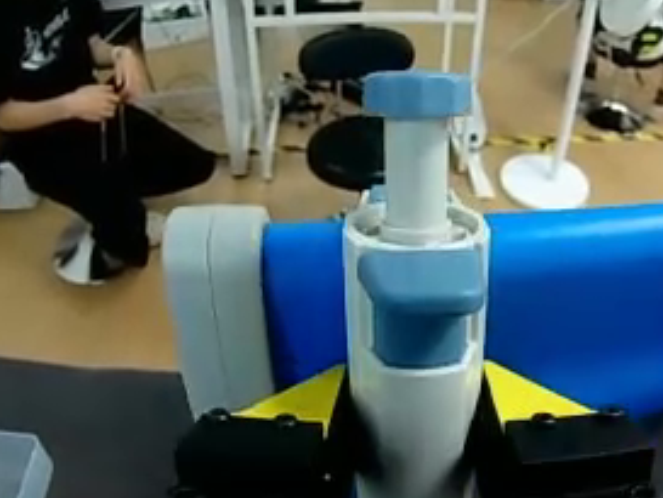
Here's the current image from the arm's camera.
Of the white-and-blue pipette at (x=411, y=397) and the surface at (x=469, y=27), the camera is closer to the white-and-blue pipette at (x=411, y=397).
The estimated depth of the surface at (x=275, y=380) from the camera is 12.2 centimetres.
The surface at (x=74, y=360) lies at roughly 131.2 centimetres from the camera.
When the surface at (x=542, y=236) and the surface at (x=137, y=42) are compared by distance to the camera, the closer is the surface at (x=542, y=236).
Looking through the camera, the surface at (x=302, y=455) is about 7.6 centimetres away.
